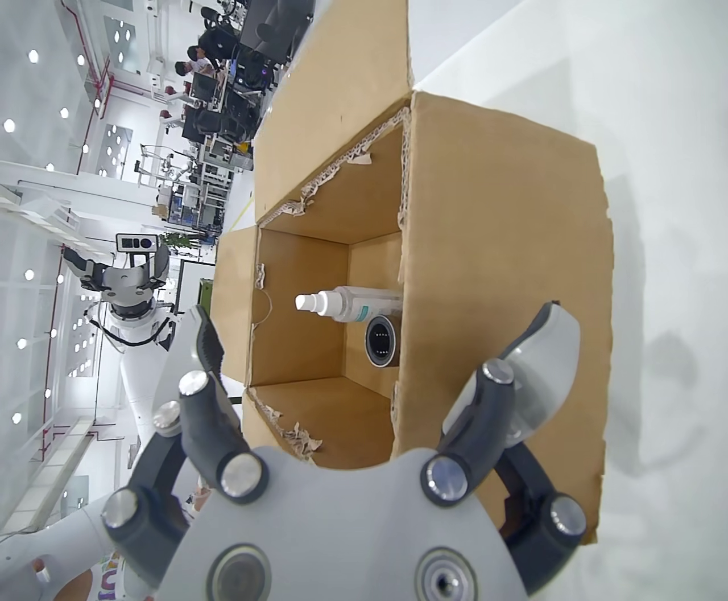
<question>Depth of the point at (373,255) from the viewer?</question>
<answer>0.40 metres</answer>
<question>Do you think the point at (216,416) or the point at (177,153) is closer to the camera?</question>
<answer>the point at (216,416)</answer>
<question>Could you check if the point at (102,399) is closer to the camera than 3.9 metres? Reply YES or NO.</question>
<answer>NO</answer>
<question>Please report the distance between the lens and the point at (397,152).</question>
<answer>0.18 metres</answer>
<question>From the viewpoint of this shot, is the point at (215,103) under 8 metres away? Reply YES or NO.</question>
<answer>YES</answer>
